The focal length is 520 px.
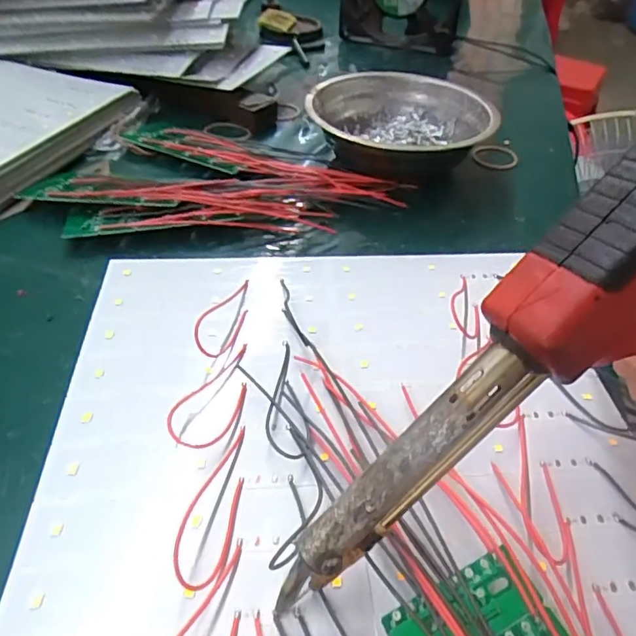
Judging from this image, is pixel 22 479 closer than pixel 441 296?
Yes

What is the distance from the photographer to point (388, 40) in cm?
56.6

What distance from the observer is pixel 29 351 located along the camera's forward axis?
24.1cm

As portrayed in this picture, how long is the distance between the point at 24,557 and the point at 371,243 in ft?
0.729

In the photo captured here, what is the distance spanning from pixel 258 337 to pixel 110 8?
0.334m

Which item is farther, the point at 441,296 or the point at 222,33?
the point at 222,33

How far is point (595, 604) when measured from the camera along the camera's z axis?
0.171m

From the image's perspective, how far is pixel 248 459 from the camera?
8.00 inches

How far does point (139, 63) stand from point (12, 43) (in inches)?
4.85

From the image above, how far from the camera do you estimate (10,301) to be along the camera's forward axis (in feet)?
0.862

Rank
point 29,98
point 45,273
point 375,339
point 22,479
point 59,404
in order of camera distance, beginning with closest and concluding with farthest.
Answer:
1. point 22,479
2. point 59,404
3. point 375,339
4. point 45,273
5. point 29,98

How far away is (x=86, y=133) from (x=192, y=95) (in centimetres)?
8.8

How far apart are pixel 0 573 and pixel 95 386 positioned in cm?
7.8

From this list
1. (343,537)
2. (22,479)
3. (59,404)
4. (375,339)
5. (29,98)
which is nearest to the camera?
(343,537)

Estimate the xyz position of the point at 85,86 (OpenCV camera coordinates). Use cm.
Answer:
(-18.2, -18.1, 40.7)

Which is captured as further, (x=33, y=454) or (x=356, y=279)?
(x=356, y=279)

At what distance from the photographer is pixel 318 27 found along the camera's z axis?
1.944ft

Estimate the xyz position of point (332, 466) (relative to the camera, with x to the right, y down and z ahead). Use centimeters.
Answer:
(0.6, 5.8, 20.4)

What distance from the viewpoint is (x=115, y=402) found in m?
0.221

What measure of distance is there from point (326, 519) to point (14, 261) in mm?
234

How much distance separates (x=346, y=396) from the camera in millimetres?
222

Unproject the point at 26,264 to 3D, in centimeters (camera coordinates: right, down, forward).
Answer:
(-15.9, -2.9, 28.3)

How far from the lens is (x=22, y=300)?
264 mm
